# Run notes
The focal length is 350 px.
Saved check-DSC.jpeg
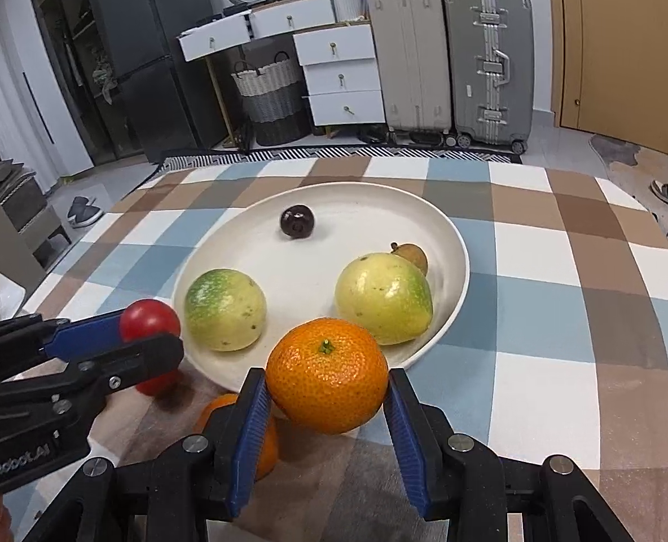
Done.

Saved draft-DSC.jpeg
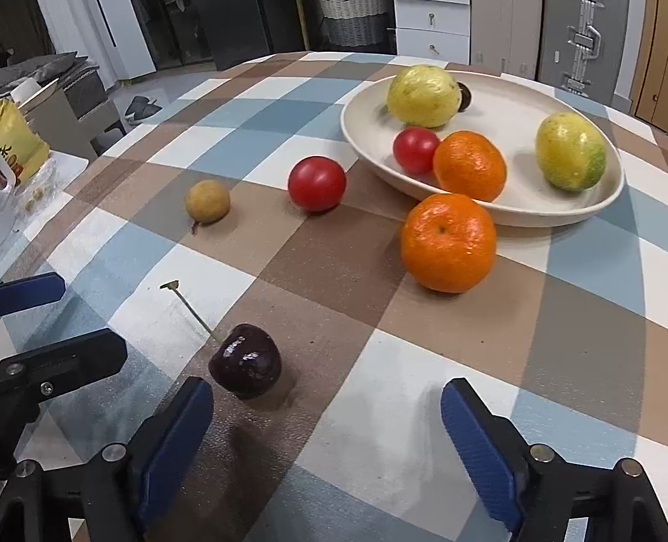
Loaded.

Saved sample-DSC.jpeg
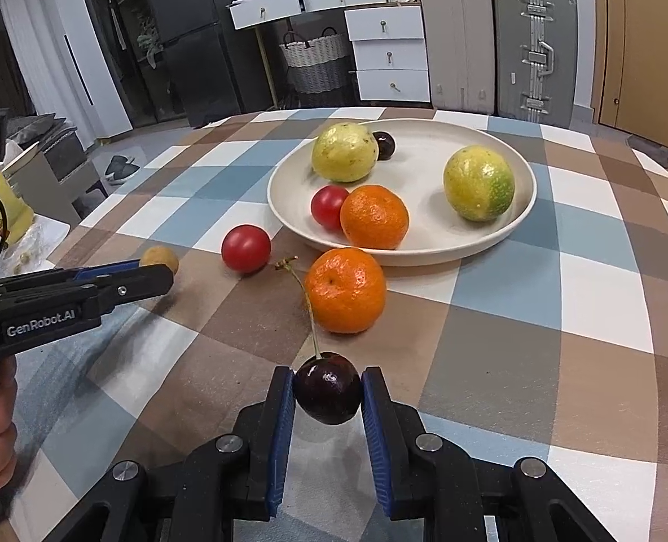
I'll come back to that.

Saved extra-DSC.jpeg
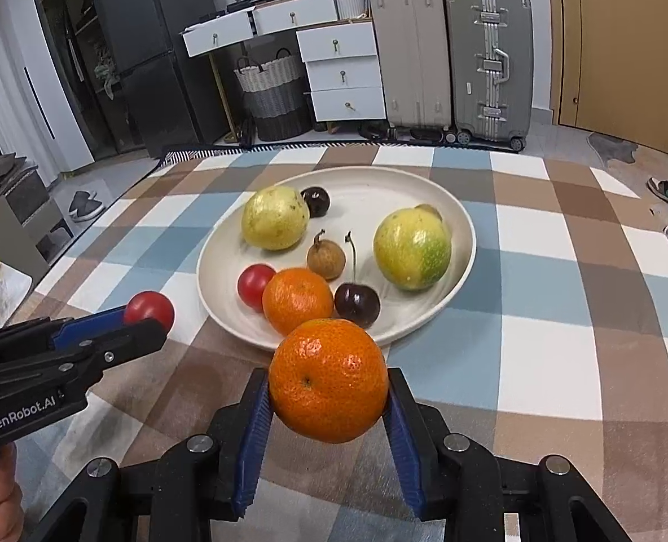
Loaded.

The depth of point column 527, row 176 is 0.31 metres.
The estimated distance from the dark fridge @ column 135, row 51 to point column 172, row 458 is 2.25 metres.
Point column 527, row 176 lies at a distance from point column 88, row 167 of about 3.32 metres.
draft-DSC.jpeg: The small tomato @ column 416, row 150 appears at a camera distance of 0.18 metres.
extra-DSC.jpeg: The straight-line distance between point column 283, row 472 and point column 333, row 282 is 0.13 metres.
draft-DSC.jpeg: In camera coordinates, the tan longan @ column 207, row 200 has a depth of 0.19 metres.
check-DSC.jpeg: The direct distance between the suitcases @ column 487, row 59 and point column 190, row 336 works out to 1.40 metres.
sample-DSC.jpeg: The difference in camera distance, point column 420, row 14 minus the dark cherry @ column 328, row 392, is 1.01 metres.
